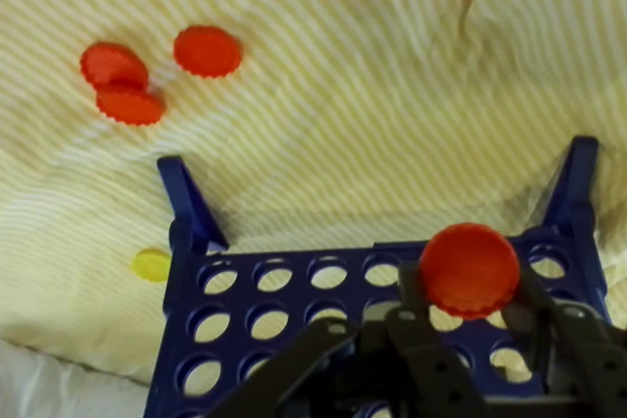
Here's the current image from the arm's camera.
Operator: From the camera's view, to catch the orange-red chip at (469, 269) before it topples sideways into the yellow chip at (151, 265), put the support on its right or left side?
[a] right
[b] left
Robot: b
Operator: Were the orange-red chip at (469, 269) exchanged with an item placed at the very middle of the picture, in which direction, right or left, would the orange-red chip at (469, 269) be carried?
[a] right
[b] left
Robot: b
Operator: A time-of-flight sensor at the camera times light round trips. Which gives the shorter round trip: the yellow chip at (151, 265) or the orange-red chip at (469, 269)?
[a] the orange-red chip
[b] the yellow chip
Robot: a
